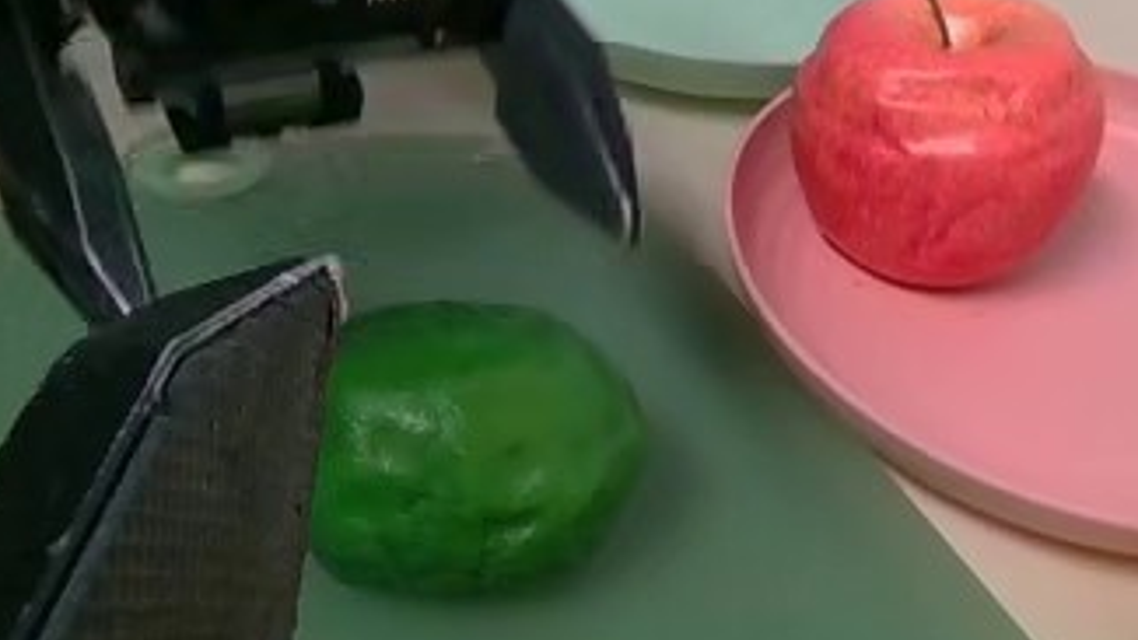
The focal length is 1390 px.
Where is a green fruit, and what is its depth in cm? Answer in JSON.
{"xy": [481, 438], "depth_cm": 23.3}
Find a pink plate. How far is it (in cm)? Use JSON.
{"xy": [1129, 400], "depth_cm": 32.3}
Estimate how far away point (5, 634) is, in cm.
5.8
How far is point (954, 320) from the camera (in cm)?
34.1
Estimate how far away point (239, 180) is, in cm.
34.5
